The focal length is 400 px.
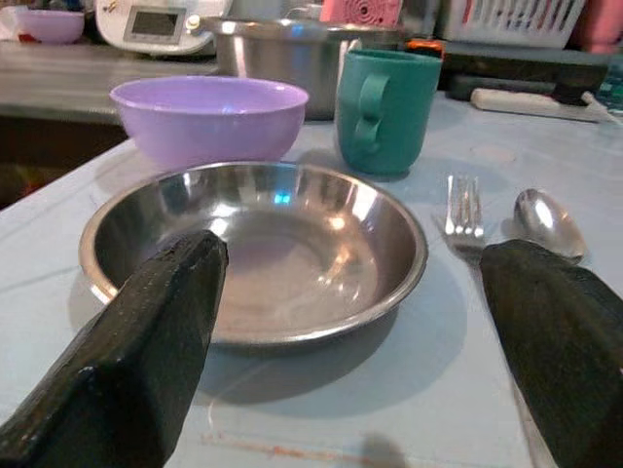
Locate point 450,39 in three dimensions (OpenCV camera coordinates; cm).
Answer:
(24.3, -33.6, 69.8)

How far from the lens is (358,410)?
14.3cm

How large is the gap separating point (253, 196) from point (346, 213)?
6.0cm

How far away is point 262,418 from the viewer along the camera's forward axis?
13.8 centimetres

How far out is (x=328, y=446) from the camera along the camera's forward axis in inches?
5.16

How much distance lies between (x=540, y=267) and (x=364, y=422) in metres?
0.091

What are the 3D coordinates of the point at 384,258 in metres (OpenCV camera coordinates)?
(0.038, 0.016, 0.212)

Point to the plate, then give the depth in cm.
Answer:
[254,245], 22.3 cm

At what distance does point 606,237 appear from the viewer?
0.884ft

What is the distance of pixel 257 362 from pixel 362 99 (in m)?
0.208

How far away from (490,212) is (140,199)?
0.233 m

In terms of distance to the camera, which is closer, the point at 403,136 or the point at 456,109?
the point at 403,136

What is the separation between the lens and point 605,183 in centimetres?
36.1

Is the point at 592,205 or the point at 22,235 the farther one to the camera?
the point at 592,205

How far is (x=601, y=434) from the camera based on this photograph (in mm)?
60

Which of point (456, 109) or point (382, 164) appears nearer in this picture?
point (382, 164)

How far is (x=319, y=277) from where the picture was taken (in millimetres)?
206

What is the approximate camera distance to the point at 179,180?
8.82 inches
